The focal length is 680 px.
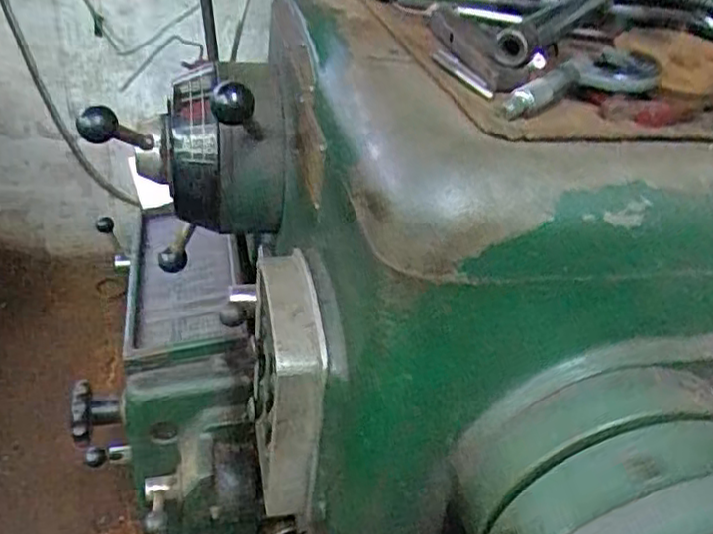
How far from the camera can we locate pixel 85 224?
6.433 ft

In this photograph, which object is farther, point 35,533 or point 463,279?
point 35,533

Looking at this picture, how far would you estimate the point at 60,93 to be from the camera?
5.453 ft

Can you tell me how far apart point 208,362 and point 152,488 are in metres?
0.142

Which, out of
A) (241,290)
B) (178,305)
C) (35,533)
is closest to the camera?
(241,290)

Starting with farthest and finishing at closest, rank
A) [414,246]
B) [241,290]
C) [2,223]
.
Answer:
[2,223] > [241,290] > [414,246]

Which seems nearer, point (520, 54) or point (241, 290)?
point (520, 54)

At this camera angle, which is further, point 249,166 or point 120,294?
point 120,294

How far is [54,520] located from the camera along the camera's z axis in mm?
1518

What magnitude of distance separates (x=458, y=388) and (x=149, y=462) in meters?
0.466

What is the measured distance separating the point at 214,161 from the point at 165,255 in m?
0.137

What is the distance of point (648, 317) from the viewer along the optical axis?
391mm

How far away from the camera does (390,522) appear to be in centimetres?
46.4

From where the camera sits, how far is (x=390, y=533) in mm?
468

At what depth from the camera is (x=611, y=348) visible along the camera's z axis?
1.307 feet

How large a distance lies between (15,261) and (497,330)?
2.048 meters

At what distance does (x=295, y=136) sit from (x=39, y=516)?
4.423 ft

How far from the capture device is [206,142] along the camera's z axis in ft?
1.962

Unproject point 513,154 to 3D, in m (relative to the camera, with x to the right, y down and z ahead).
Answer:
(0.085, -0.061, 0.367)

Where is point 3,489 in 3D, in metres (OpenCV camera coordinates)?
(-0.808, 0.509, 1.559)

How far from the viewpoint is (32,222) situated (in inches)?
77.90

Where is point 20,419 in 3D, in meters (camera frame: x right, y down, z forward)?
(-0.845, 0.384, 1.711)

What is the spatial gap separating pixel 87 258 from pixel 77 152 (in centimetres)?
40.9
